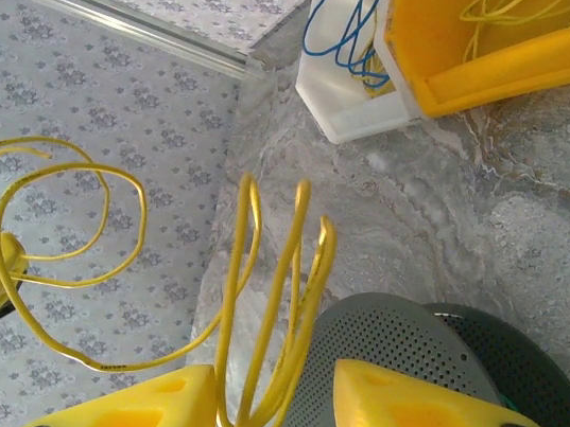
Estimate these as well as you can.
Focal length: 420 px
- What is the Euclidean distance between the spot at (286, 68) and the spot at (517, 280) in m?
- 0.473 m
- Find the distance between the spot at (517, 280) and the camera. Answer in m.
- 0.252 m
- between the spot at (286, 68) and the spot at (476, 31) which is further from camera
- the spot at (286, 68)
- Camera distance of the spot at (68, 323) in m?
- 0.706 m
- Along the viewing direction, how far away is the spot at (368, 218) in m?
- 0.386 m
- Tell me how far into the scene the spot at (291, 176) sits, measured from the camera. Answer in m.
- 0.537 m
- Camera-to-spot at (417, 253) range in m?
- 0.325 m
